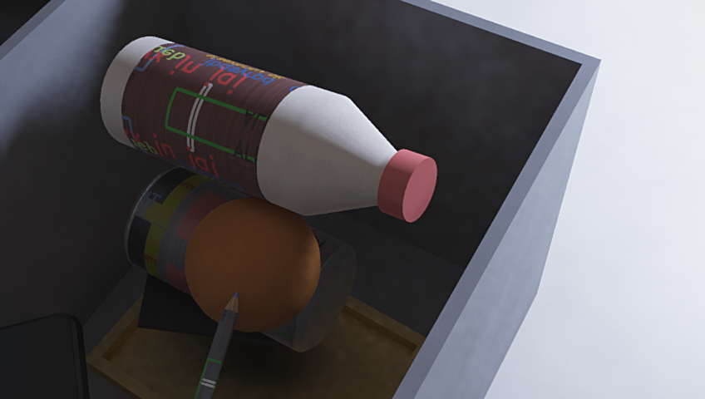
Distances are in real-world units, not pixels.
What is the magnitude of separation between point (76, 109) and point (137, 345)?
0.167 meters

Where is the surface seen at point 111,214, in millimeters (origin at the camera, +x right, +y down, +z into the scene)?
(-154, 10, 557)

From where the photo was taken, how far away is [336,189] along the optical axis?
386 millimetres

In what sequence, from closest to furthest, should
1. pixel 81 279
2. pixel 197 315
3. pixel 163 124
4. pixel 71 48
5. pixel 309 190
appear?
pixel 309 190
pixel 163 124
pixel 71 48
pixel 197 315
pixel 81 279

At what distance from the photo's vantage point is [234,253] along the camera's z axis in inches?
15.72

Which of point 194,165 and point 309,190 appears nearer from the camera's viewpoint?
point 309,190

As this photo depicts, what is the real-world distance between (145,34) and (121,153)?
0.251ft

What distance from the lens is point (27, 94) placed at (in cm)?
44.5

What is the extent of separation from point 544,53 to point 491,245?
0.373 feet

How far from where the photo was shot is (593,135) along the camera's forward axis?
2.173 feet

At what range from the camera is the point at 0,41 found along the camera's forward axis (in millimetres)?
731

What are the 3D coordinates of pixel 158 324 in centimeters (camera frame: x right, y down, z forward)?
(-10.8, 7.0, 48.4)

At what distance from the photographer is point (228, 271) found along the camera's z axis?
0.399m

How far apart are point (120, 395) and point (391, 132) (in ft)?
0.778

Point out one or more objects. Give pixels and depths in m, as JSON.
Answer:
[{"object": "ball", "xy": [253, 263], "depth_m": 0.398}]

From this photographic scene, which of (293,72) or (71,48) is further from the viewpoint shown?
(293,72)

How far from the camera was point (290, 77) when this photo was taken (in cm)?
53.2

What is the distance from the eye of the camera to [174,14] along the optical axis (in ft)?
1.744
